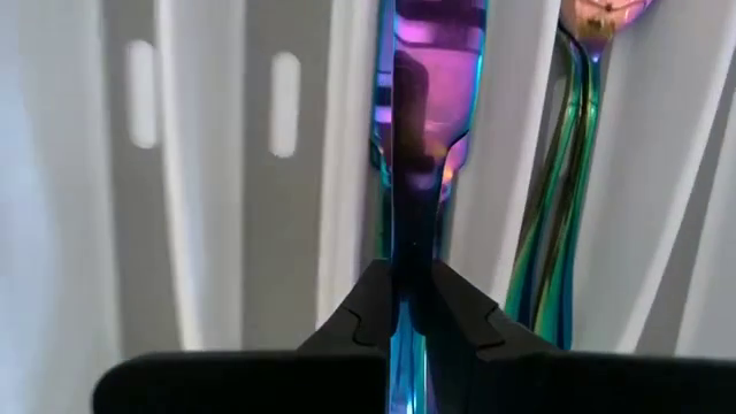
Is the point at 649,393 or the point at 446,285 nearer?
the point at 649,393

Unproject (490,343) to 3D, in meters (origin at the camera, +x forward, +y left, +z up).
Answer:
(0.061, -0.020, -0.022)

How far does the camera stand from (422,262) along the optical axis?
0.331 feet

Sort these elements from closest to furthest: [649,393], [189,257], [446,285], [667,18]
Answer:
[649,393]
[446,285]
[667,18]
[189,257]

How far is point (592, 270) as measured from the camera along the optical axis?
0.160m

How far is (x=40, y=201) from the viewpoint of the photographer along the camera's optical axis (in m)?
0.136

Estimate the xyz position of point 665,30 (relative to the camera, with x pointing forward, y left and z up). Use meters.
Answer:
(0.134, -0.108, 0.065)

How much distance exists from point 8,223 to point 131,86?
2.66 inches

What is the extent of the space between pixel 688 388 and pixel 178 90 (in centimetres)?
17.7

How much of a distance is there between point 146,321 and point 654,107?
23.7cm

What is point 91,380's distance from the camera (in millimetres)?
166

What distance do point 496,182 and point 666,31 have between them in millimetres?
80

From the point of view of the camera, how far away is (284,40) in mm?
153

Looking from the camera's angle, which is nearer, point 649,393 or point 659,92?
point 649,393

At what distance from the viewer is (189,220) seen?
0.542 ft

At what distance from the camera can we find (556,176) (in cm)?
15.7

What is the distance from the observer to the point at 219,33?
151 mm

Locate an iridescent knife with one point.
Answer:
[416,137]
